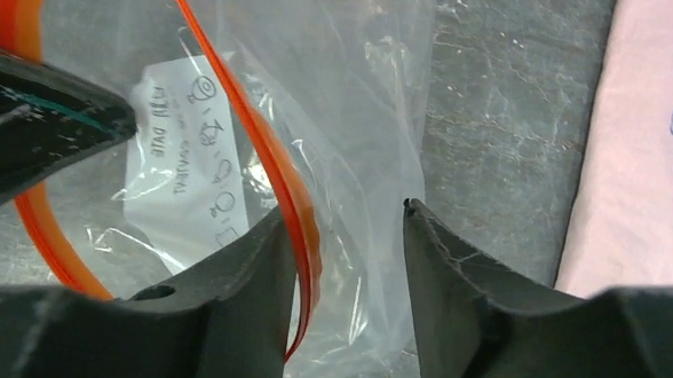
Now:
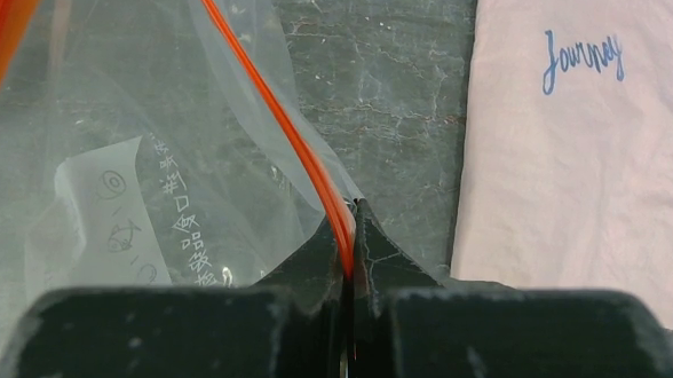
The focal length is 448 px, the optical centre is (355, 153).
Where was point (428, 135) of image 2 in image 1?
[546, 159]
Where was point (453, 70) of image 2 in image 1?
[577, 96]
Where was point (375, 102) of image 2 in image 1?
[501, 120]
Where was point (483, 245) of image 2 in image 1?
[591, 277]
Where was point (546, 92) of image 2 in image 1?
[672, 132]
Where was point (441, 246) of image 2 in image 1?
[544, 271]
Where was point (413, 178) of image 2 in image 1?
[527, 199]
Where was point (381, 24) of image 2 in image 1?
[515, 42]
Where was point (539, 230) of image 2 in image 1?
[648, 270]
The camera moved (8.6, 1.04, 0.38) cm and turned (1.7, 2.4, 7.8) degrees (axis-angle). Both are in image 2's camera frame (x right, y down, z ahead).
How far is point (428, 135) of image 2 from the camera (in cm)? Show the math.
Match in image 1: (546, 159)
Lens distortion: small
Without the rotation = (546, 159) rotated by (-1.7, -2.4, -7.8) degrees = (524, 148)
Parallax in x = 524 − 428 = 96 px
Pixels from centre = 524 − 355 = 169 px
Depth = (focal length × move right − pixels from centre × move ahead) ÷ parallax = (448 × 8.6 − 169 × 0.38) ÷ 96 = (3852.8 − 64.22) ÷ 96 = 3788.58 ÷ 96 = 39.5 cm
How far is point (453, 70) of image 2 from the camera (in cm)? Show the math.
Match in image 1: (577, 96)
Lens distortion: small
Without the rotation = (577, 96) rotated by (-1.7, -2.4, -7.8) degrees = (545, 83)
Parallax in x = 545 − 453 = 92 px
Pixels from centre = 545 − 355 = 190 px
Depth = (focal length × move right − pixels from centre × move ahead) ÷ parallax = (448 × 8.6 − 190 × 0.38) ÷ 92 = (3852.8 − 72.2) ÷ 92 = 3780.6 ÷ 92 = 41.1 cm
